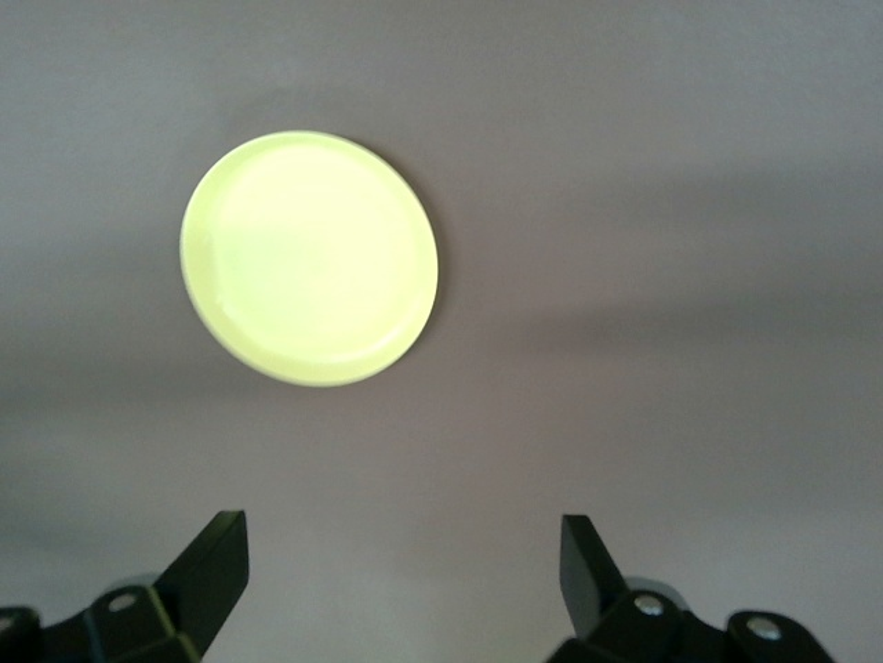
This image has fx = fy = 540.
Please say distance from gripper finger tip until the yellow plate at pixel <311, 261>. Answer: About 27.2 centimeters from the yellow plate at pixel <311, 261>.
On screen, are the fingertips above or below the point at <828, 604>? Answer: The fingertips appear above the point at <828, 604> in the picture.
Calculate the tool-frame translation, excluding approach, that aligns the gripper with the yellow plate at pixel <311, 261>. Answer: To line the gripper up with the yellow plate at pixel <311, 261> in its own frame, it should move 8.6 centimeters to the left and 8.5 centimeters up.
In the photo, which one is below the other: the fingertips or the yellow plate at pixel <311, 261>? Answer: In the photo, the fingertips are below the yellow plate at pixel <311, 261>.
